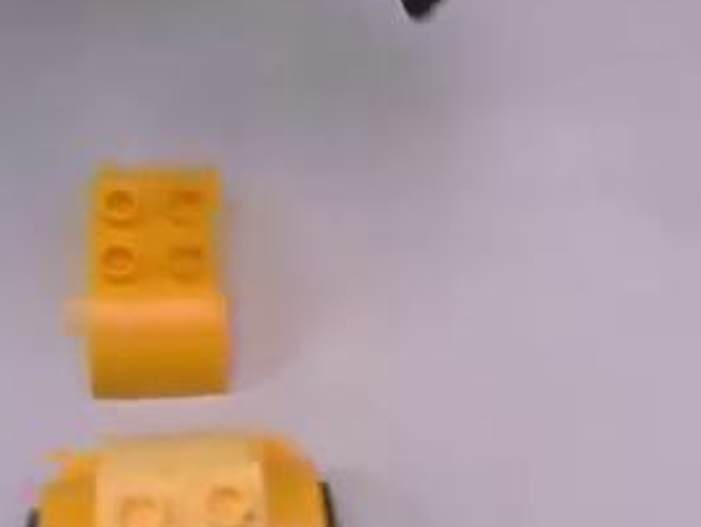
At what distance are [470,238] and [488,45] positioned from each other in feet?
0.245

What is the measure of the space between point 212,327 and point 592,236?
0.369 ft

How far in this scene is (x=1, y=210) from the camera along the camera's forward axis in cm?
26.9

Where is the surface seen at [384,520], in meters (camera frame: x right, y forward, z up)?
(0.008, 0.231, -0.059)

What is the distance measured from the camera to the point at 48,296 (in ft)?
0.838

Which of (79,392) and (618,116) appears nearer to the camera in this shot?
(79,392)

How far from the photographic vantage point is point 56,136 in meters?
0.284

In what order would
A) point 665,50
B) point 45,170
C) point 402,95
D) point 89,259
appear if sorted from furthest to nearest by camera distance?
point 665,50, point 402,95, point 45,170, point 89,259

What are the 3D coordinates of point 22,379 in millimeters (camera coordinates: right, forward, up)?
(-77, 241, -28)

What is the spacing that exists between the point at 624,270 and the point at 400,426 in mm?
80

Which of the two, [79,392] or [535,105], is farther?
[535,105]

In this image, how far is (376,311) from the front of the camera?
262 millimetres

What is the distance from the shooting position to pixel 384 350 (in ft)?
0.840

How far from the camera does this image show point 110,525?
7.28 inches

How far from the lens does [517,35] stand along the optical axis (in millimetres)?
325

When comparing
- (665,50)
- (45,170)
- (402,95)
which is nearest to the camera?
(45,170)

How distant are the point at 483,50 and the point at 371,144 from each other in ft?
0.176

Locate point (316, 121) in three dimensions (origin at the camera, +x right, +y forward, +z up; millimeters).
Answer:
(-10, 297, 40)

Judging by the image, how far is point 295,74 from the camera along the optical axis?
1.004 feet

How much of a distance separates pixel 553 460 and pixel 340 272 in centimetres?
7.3

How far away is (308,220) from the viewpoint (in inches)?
10.89

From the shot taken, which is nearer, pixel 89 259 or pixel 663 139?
pixel 89 259
